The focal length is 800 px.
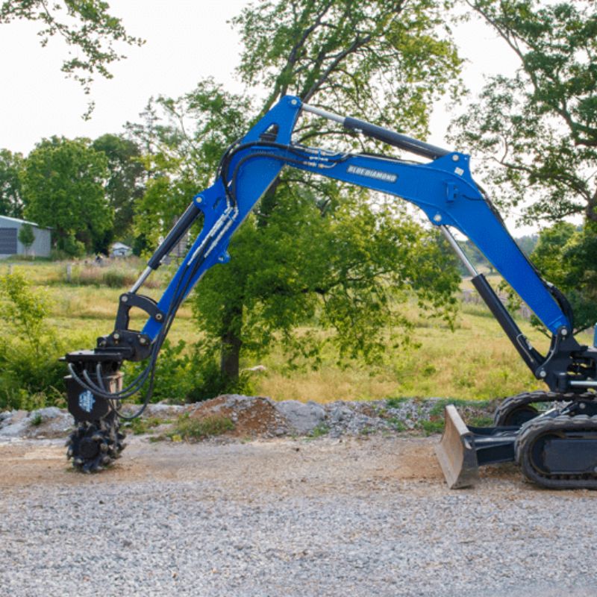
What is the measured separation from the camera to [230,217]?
26.9 feet

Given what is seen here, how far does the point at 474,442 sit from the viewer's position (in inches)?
306

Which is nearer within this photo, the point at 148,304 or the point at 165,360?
the point at 148,304

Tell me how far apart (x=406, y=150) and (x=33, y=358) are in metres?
8.79

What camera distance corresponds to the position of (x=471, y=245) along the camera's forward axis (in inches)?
349

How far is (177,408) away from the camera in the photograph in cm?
1172

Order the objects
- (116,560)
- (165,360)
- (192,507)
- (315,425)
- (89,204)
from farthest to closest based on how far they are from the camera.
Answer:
1. (89,204)
2. (165,360)
3. (315,425)
4. (192,507)
5. (116,560)

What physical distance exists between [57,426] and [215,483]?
13.0ft

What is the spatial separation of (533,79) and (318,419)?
349 inches

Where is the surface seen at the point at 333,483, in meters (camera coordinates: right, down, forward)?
(0.34, 1.83, 7.89)

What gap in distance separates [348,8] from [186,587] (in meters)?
13.5

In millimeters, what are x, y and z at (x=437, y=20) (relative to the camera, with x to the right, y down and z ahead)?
(2922, -5836, 16766)

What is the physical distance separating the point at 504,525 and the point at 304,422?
15.3ft

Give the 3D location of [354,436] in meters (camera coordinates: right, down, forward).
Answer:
(0.72, 1.79, 10.36)

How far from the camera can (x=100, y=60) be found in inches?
576

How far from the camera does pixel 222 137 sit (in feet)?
53.2

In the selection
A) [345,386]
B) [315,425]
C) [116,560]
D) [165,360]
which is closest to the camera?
[116,560]

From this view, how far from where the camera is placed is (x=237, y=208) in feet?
27.0

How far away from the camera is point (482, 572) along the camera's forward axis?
5.52 metres

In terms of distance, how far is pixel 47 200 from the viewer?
2458 inches

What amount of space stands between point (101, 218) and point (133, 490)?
188 feet

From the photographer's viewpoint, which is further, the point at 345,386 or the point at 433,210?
the point at 345,386

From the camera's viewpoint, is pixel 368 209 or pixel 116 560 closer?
pixel 116 560
